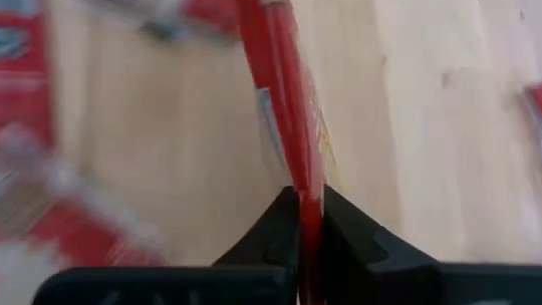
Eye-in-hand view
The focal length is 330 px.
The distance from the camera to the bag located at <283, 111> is 9.3 cm.
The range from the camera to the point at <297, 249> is 7.2 cm.
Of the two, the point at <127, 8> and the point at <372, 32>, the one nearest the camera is the point at <127, 8>.
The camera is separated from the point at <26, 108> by 17.0 cm.
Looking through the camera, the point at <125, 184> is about 18.3 cm away.
